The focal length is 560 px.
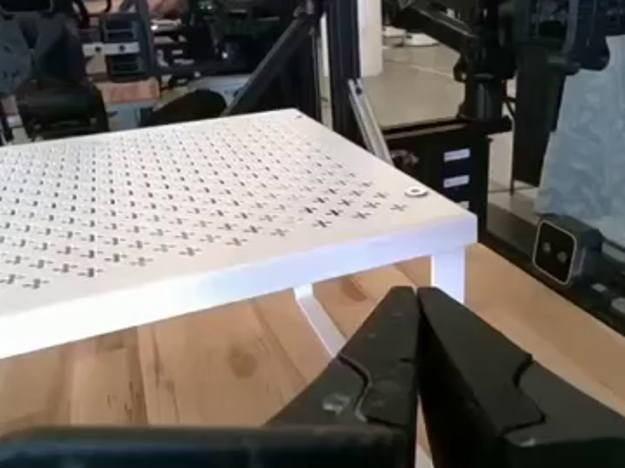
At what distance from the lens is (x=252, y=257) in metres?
0.204

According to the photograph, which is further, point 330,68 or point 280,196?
point 330,68

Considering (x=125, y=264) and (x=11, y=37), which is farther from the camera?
(x=11, y=37)

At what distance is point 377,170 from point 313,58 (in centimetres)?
61.2

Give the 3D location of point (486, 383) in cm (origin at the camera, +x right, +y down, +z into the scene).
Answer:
(2.1, 1.8, 6.7)

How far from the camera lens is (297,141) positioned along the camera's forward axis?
0.341 metres

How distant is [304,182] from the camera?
0.272 metres

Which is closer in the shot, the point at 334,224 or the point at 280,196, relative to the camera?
the point at 334,224

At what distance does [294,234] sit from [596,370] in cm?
22.2

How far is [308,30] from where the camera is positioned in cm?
80.8

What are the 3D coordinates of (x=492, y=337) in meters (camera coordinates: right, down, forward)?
(0.026, 0.015, 0.080)

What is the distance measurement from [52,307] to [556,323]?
31.2 cm

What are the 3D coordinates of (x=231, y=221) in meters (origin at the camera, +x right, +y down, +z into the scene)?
(-0.033, -0.005, 0.236)

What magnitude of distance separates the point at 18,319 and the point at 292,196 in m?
0.119

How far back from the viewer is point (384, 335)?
8.2 centimetres

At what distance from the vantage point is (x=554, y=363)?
338 mm

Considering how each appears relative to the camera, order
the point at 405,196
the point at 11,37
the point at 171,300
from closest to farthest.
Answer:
the point at 171,300 < the point at 405,196 < the point at 11,37

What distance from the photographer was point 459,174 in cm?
89.0

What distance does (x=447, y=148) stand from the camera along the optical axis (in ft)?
2.848

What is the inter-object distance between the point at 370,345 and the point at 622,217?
2.355 m

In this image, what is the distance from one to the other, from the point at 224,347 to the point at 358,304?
10.1cm

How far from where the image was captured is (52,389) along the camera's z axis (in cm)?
36.7

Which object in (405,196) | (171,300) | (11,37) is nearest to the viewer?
(171,300)
